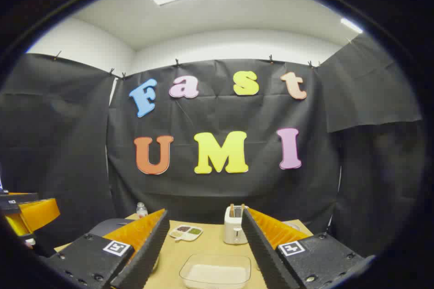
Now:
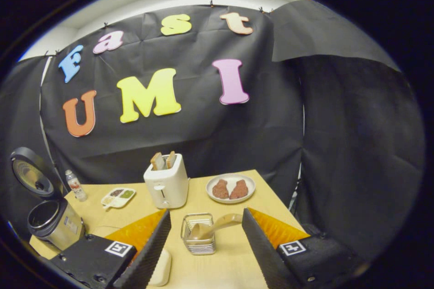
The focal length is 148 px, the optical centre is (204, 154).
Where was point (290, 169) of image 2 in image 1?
[323, 218]
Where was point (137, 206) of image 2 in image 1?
[205, 242]
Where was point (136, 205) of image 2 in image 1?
[203, 240]
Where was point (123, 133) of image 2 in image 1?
[193, 181]
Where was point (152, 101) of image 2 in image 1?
[225, 160]
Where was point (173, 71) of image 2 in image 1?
[244, 135]
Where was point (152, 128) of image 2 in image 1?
[221, 181]
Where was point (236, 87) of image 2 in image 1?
[293, 155]
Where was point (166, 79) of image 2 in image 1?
[238, 141]
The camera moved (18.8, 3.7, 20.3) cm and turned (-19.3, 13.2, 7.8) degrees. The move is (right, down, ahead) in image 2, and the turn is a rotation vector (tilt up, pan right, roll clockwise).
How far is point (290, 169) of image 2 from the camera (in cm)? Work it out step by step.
Same point in image 1: (323, 218)
Lens distortion: too large to triangulate
Estimated depth ≈ 88.7 cm
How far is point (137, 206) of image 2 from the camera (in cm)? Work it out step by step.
Same point in image 1: (205, 242)
Lens distortion: too large to triangulate
Estimated depth ≈ 52.2 cm
